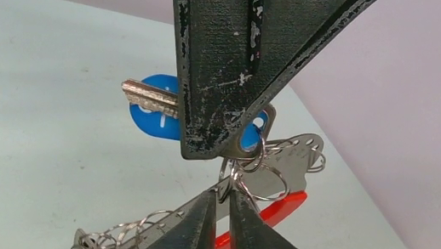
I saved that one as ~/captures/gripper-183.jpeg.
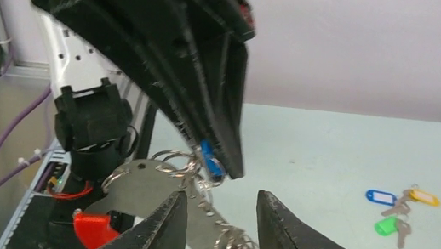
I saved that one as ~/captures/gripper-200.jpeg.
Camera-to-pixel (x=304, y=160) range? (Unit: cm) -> Pixel (x=304, y=160) has a depth from the camera of 62.3 centimetres.
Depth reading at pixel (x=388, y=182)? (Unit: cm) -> From the viewpoint of this photo, pixel (x=388, y=182) is 60.1 centimetres away.
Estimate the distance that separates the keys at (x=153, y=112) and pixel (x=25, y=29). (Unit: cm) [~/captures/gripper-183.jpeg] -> A string stretched from the keys at (x=153, y=112) to pixel (x=25, y=29) would measure 47.5 centimetres.
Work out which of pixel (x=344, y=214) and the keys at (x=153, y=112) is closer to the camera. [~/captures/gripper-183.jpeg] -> Of pixel (x=344, y=214) and the keys at (x=153, y=112), the camera is closer to the keys at (x=153, y=112).
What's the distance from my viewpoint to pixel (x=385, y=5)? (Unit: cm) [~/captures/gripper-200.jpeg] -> Looking through the camera, pixel (x=385, y=5) is about 71.0 centimetres away.
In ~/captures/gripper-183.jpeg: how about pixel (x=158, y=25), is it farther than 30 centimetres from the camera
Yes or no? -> yes
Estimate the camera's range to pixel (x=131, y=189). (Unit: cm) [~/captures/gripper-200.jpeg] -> The depth of pixel (x=131, y=189) is 20.0 centimetres.
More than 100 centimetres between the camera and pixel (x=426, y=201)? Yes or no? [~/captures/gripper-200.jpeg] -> no
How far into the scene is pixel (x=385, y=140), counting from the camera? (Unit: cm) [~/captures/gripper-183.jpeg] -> The distance from the camera to pixel (x=385, y=140) comes out to 66.8 centimetres.
